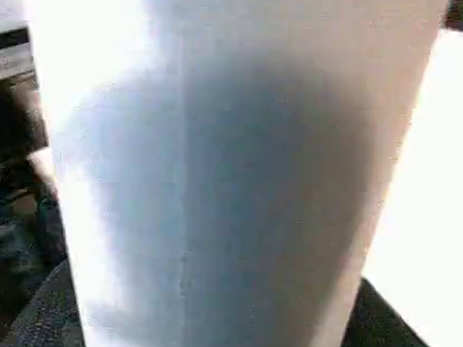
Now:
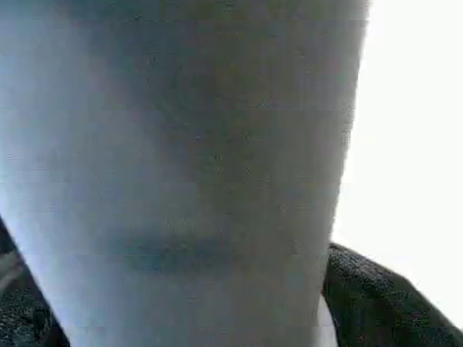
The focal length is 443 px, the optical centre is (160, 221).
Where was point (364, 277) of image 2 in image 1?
on the gripper
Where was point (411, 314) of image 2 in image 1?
on the gripper
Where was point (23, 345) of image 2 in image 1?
on the gripper
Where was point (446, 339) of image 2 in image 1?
on the gripper
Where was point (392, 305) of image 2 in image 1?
on the gripper
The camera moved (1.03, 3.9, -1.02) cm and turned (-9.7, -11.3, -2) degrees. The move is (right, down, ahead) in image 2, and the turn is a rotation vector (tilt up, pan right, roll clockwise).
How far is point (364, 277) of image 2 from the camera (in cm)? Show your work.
In image 1: it moves with the camera, so can't triangulate
Estimated depth ≈ 7.8 cm
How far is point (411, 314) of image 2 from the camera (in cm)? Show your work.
In image 1: it moves with the camera, so can't triangulate
Estimated depth ≈ 7.0 cm
